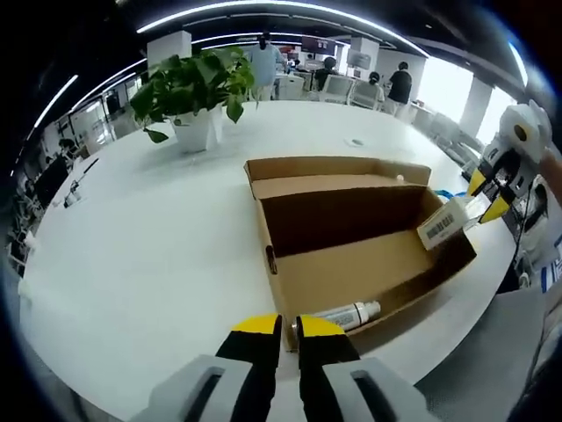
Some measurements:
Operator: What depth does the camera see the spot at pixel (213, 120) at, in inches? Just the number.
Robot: 15.5
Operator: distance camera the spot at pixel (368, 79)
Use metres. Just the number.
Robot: 2.203
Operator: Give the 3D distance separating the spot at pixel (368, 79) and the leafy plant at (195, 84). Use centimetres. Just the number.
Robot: 340.1
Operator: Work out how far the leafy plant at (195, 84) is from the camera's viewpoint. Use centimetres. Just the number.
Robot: 25.6
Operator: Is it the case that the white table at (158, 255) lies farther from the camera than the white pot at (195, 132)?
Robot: no
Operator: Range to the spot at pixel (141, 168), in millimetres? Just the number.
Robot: 400
